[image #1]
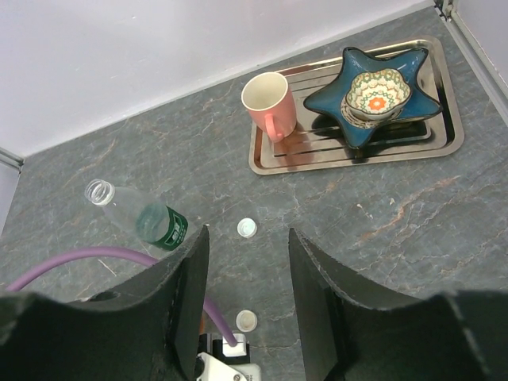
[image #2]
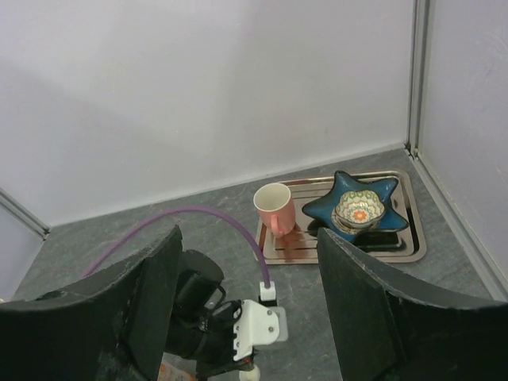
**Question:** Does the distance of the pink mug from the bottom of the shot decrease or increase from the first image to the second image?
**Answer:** Decrease.

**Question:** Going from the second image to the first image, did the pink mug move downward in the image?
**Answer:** No.

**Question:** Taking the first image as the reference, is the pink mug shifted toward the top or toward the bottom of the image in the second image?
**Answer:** Toward the bottom.

